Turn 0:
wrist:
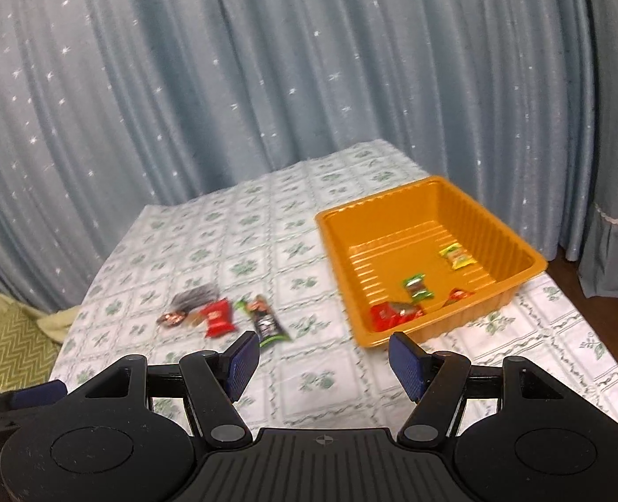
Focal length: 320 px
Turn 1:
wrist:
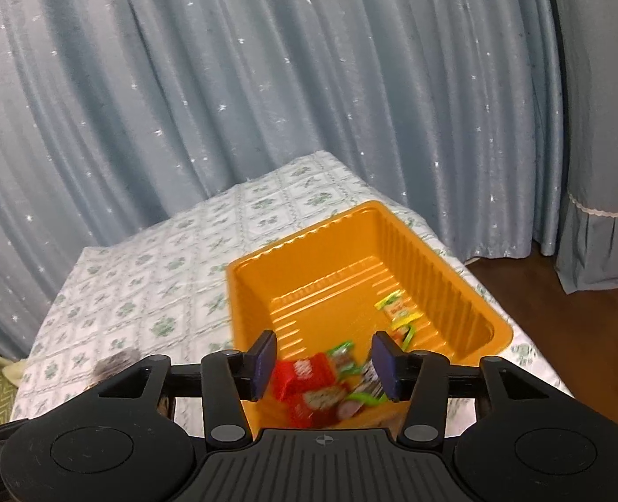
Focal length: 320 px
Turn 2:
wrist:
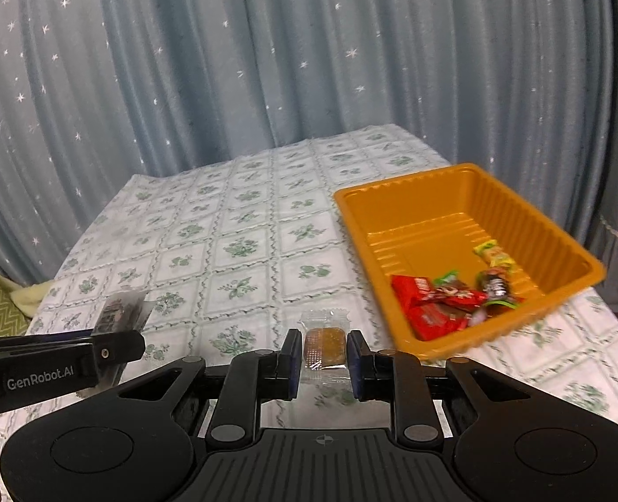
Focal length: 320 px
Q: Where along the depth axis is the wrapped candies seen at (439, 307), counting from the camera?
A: 27.7 cm.
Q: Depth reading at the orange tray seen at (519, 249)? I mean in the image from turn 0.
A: 31.1 cm.
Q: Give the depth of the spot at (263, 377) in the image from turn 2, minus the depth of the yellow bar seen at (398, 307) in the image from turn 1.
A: -24.8 cm.
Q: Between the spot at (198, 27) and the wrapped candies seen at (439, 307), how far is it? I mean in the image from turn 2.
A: 82.9 cm.
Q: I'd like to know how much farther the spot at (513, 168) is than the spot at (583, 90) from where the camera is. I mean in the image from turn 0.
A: 31.9 cm.
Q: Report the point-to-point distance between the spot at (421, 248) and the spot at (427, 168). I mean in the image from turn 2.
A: 22.7 cm.
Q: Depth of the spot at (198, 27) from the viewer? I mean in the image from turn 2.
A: 66.3 cm.
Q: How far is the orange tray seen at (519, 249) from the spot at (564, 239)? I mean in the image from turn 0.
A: 129.7 cm.
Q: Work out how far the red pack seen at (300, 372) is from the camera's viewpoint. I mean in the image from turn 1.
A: 29.0 cm.
